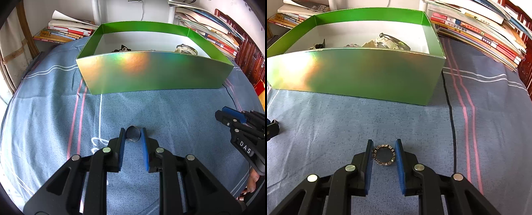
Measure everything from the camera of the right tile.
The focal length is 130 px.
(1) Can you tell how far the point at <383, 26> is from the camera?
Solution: Roughly 254 mm.
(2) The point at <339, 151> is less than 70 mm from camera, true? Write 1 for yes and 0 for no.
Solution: 0
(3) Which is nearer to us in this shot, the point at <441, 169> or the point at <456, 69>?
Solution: Closer: the point at <441, 169>
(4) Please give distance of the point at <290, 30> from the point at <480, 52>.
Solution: I'd say 456 mm.
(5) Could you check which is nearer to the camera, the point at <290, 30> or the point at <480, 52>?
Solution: The point at <290, 30>, it seems.
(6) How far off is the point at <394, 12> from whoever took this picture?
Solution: It's 225 mm away.
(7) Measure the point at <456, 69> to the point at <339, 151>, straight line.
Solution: About 232 mm apart.
